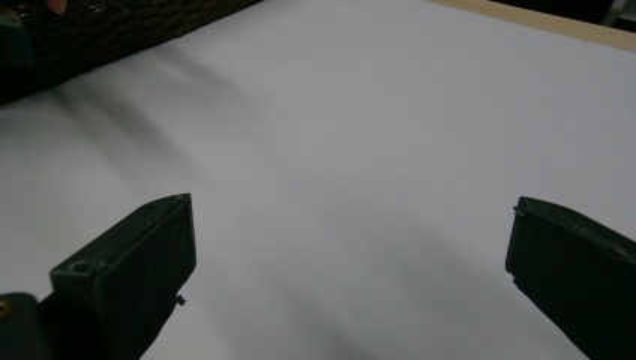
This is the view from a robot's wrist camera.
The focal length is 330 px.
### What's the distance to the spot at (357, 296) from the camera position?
Maybe 17.0 cm.

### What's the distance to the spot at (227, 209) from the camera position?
Maybe 21.3 cm.

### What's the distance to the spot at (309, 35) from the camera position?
Maybe 36.4 cm.

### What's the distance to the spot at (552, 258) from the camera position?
Maybe 7.7 cm.

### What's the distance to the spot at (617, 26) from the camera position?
Maybe 128.4 cm.

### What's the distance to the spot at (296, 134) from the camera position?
Maybe 25.6 cm.

